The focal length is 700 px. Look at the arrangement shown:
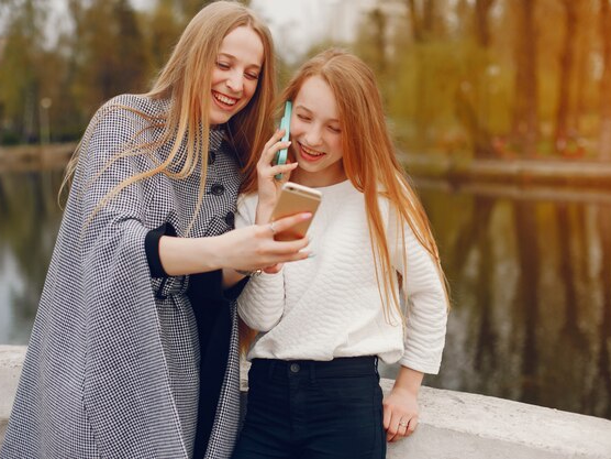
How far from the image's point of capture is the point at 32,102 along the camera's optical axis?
3089 centimetres

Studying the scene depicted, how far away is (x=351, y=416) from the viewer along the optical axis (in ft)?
4.31

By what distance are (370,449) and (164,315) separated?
1.52ft

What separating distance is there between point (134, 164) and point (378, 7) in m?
23.8

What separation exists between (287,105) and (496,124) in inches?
740

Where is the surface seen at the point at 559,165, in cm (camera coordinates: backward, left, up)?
(-1996, -725, 182)

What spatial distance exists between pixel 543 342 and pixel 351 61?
790cm

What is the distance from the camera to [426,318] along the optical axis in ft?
4.70

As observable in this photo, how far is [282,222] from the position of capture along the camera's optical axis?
1.04m

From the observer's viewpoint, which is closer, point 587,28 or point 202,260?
point 202,260

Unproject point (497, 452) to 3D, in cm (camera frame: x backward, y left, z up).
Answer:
(-131, -36, -42)

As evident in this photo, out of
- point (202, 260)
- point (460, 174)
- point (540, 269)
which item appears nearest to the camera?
point (202, 260)

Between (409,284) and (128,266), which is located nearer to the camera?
(128,266)

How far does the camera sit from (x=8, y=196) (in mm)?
21101

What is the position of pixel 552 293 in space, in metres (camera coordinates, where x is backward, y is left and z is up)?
(-10.22, -3.60, -0.93)

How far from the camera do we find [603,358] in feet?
26.3

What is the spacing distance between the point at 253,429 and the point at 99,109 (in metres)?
0.69

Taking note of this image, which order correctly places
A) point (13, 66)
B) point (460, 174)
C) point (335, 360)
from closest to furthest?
point (335, 360) → point (460, 174) → point (13, 66)

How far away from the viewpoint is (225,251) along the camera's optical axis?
109cm

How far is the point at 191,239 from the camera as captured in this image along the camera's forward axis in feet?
3.74

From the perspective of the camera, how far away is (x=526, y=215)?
16.2 meters

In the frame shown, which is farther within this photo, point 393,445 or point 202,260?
point 393,445

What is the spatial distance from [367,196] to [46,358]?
678 mm
